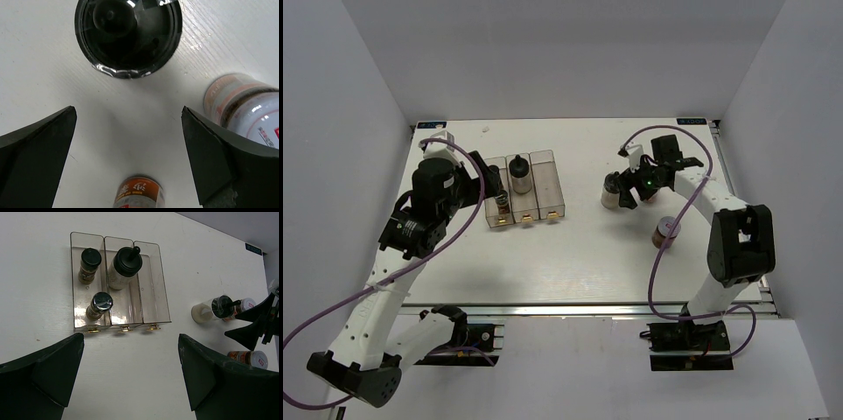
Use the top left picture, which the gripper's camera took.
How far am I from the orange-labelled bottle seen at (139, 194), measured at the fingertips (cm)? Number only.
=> 12.2
